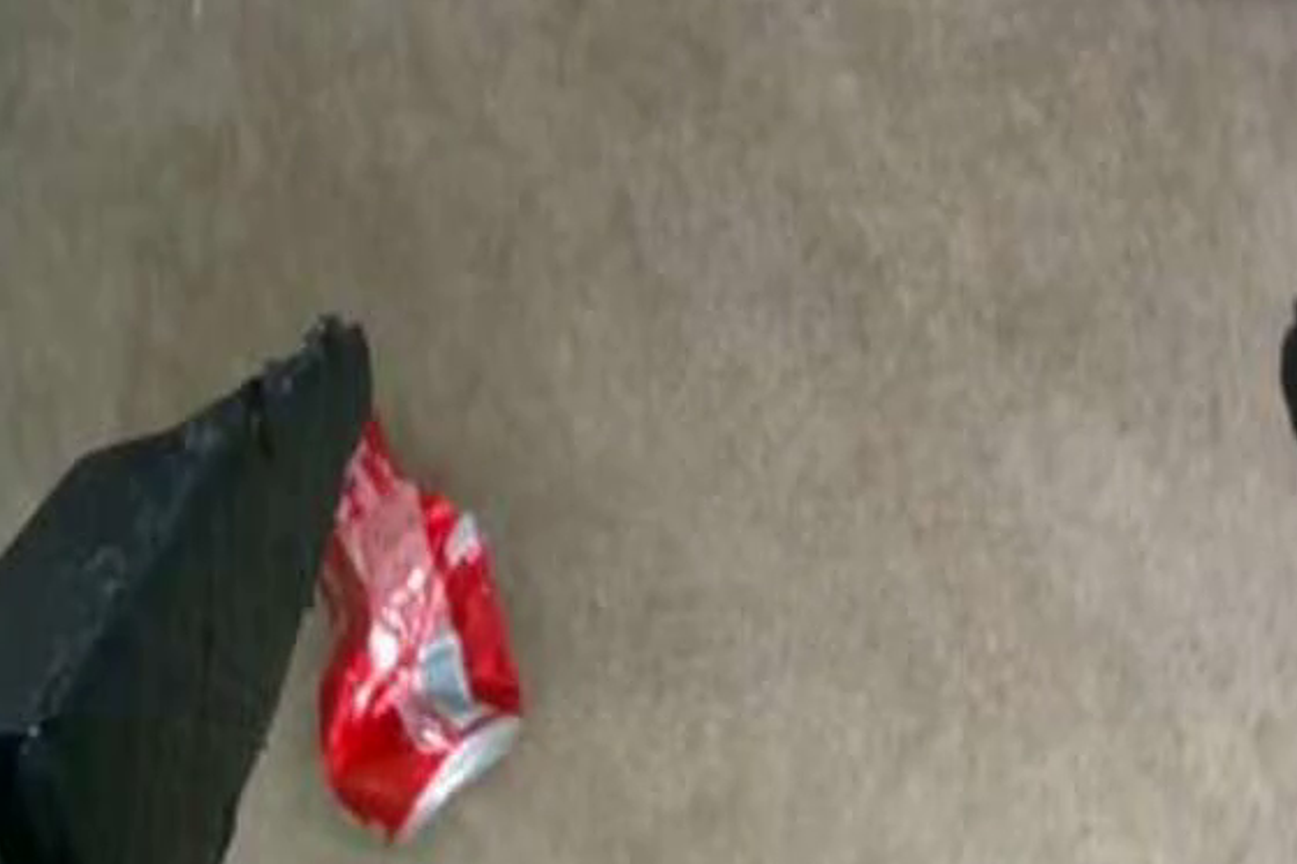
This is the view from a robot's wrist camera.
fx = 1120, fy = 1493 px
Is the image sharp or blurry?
It's blurry, with soft edges and little fine detail.

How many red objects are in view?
There is one red object in view.

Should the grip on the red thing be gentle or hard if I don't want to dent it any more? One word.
Gentle

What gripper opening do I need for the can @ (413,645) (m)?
0.064

